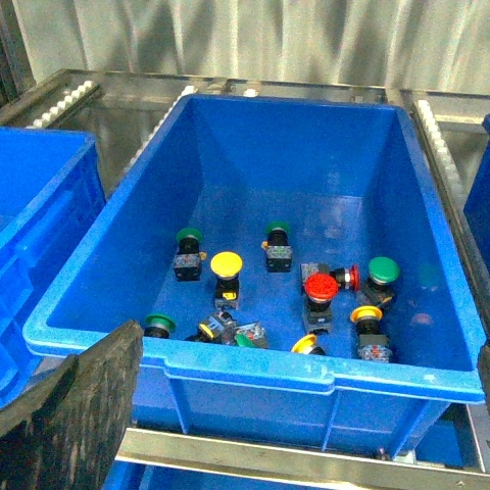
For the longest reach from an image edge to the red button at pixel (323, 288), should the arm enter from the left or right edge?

left

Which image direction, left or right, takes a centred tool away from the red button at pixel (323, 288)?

left

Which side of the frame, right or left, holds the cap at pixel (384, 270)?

right

